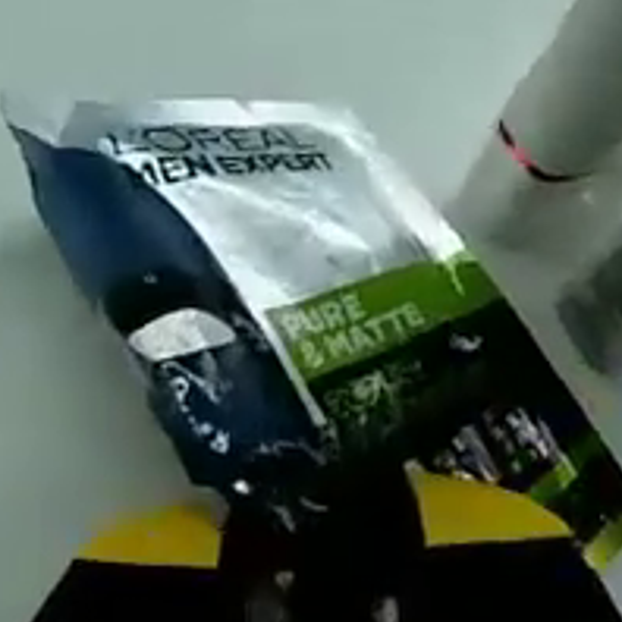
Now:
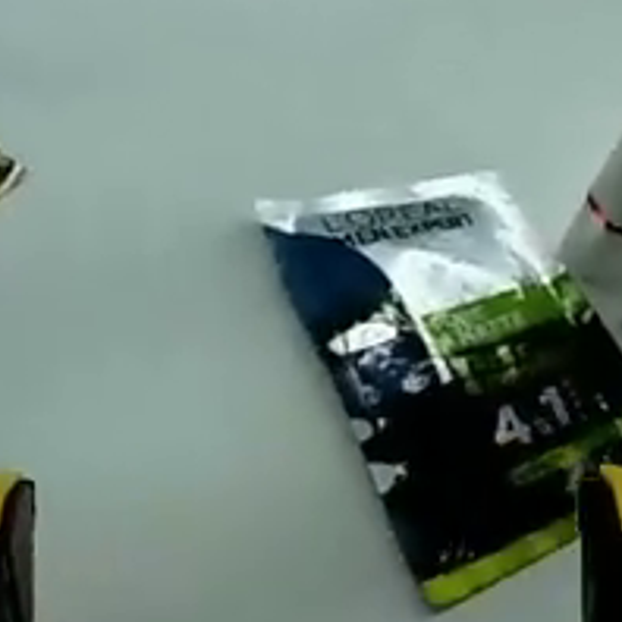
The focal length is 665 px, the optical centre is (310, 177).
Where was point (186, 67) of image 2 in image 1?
out of view
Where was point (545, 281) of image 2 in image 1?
[438, 256]
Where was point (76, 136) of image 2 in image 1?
out of view
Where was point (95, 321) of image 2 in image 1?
out of view
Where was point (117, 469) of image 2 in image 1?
out of view
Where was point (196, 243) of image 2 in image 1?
out of view
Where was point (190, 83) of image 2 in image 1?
out of view
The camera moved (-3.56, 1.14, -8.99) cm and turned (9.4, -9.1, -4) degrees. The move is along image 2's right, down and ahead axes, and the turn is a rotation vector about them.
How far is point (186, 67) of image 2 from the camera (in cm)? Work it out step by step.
In image 1: out of view, so can't triangulate
Estimated depth ≈ 32.2 cm
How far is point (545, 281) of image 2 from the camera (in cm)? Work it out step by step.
In image 1: (438, 256)
Lens distortion: too large to triangulate
Estimated depth ≈ 25.4 cm
